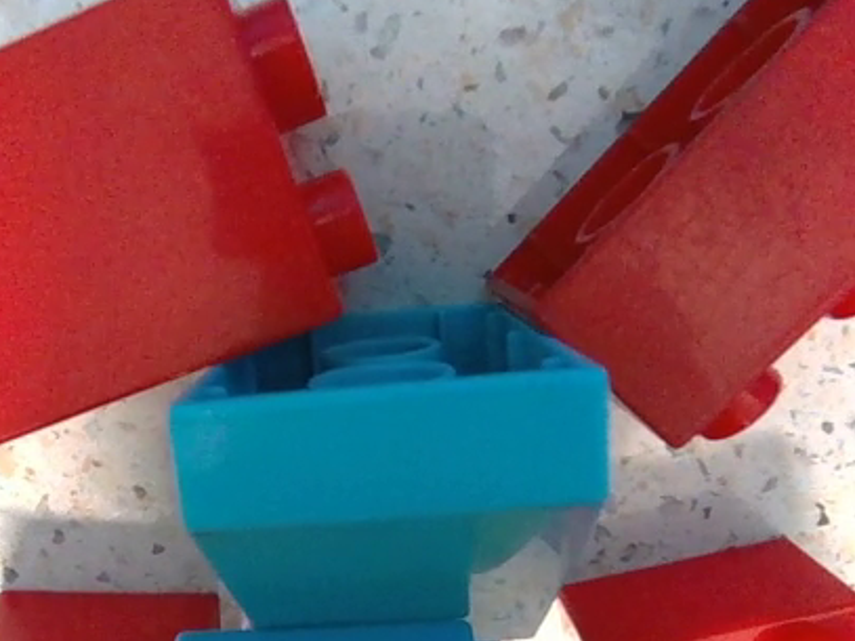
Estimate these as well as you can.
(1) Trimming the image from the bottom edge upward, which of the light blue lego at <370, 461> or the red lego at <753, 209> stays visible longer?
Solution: The red lego
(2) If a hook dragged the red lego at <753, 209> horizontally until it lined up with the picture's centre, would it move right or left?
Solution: Left
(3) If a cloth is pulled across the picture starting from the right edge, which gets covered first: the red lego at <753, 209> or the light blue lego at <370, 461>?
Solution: The red lego
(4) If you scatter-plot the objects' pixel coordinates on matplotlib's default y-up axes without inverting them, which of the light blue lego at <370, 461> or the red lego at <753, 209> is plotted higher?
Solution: The light blue lego
